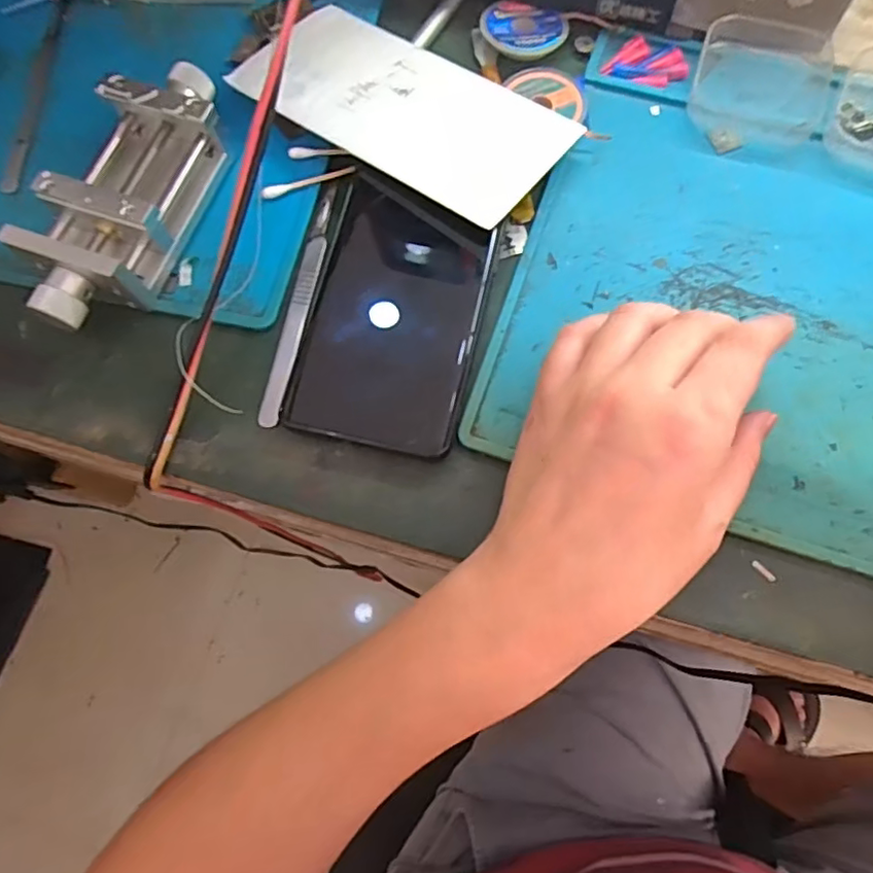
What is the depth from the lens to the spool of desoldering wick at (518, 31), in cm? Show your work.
Edge pixels: (479, 18), (565, 41)
True size parallel to the image plane ≈ 4.7 cm
Size in pixels = √((565 - 479)² + (41 - 18)²) = 89 px
Focal length ≈ 620 px
Distance = focal length · true size / size in pixels = 620 · 4.7 / 89 = 32.7 cm
